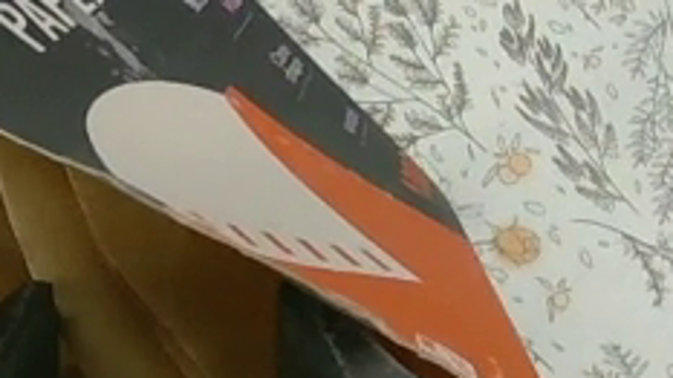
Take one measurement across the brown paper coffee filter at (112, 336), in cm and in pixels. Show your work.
Real span ≈ 1.1 cm
Edges: (78, 360), (145, 315)
Span in the image = √((145 − 78)² + (360 − 315)²) = 81 px
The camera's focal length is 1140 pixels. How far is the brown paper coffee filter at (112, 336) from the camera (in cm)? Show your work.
Depth = focal length × real span ÷ span in the image = 1140 × 1.1 ÷ 81 = 15.5 cm
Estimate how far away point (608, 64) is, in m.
0.531
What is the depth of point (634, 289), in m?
0.491
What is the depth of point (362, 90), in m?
0.519
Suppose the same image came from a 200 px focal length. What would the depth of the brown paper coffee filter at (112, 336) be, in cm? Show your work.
Depth = focal length × real span ÷ span in the image = 200 × 1.1 ÷ 81 = 2.7 cm
